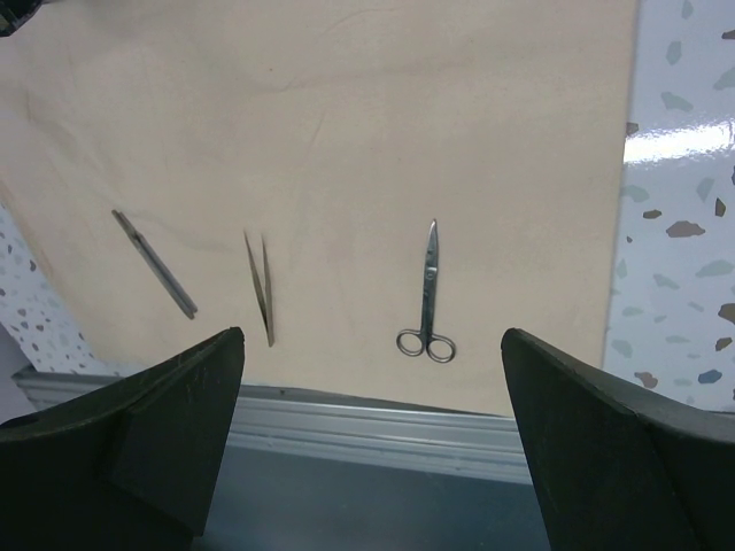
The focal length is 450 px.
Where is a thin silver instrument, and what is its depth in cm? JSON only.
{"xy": [136, 238], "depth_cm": 45.8}
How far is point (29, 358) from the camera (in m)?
0.690
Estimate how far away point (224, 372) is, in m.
0.128
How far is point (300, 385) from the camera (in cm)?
49.2
